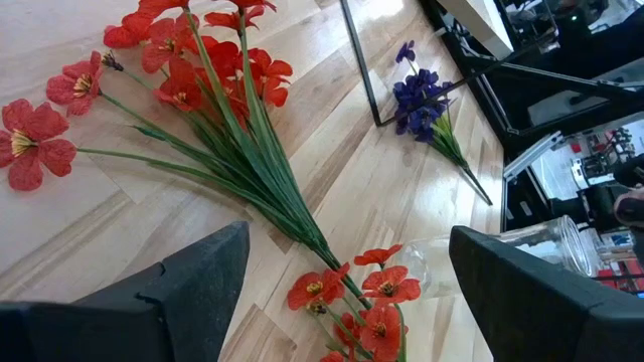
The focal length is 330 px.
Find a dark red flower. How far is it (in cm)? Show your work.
Position in the image: (72, 86)
Opposite edges: (59, 104), (101, 62)
Size in pixels = sqrt((101 - 59)^2 + (104 - 62)^2) = 59 px
Actual size ≈ 2.9 cm
Distance from the camera = focal length * actual size / size in pixels = 330 * 2.9 / 59 = 16.2 cm
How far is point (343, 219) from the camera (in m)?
0.284
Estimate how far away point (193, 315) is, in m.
0.071
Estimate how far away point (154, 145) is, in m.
0.186
